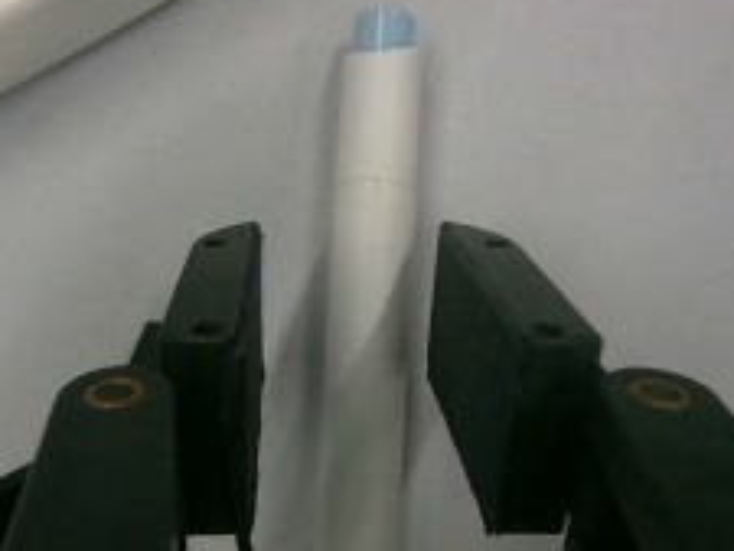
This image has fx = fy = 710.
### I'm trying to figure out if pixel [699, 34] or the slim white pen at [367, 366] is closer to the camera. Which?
The slim white pen at [367, 366], it seems.

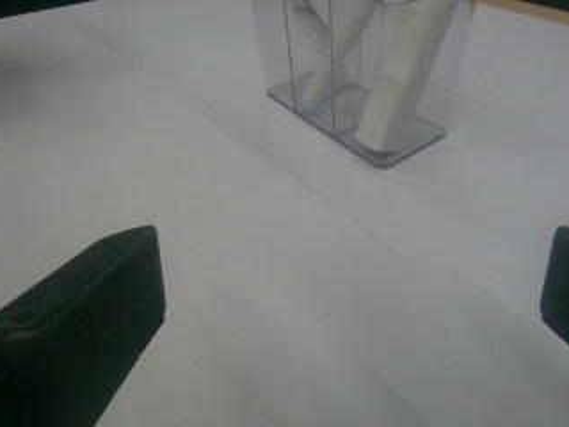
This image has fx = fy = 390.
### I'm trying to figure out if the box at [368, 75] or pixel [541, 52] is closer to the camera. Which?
The box at [368, 75], it seems.

